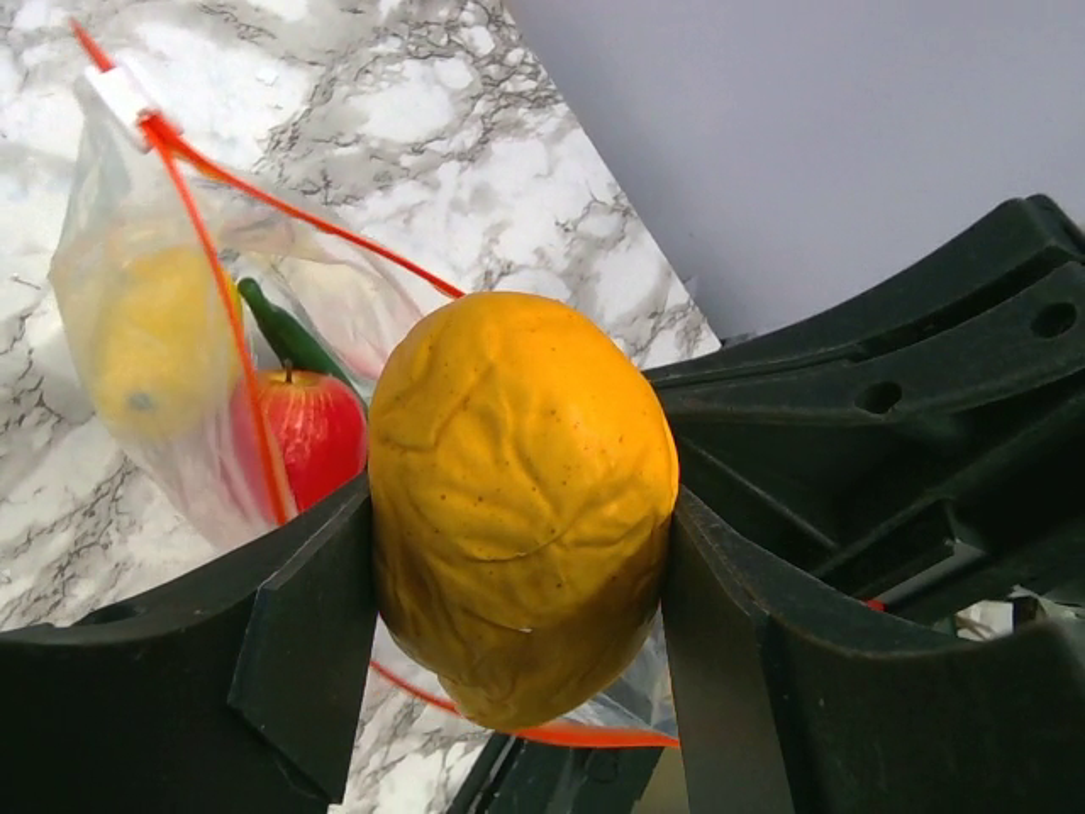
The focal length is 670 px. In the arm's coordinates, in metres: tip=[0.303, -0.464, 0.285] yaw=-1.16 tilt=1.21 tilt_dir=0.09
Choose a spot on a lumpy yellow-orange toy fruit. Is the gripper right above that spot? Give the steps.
Lumpy yellow-orange toy fruit: at (517, 501)
Where the gripper would land: (518, 498)
Error right in the picture: about -0.022 m
Error up in the picture: about -0.003 m
Picture right, in the arm's axes = (cos(yaw), sin(yaw)) = (cos(-1.16), sin(-1.16)) = (0.399, -0.917)
Picture up, in the arm's axes = (-sin(yaw), cos(yaw)) = (0.917, 0.399)
Move = error right * picture right + error up * picture up = -0.022 * (0.399, -0.917) + (-0.003) * (0.917, 0.399) = (-0.012, 0.019) m
Goal = tip + move = (0.303, -0.464) + (-0.012, 0.019) = (0.291, -0.445) m
Length of the move = sqrt((-0.012)^2 + 0.019^2) = 0.022 m
Lined up (within 0.02 m)? 0.022 >= 0.02, so no
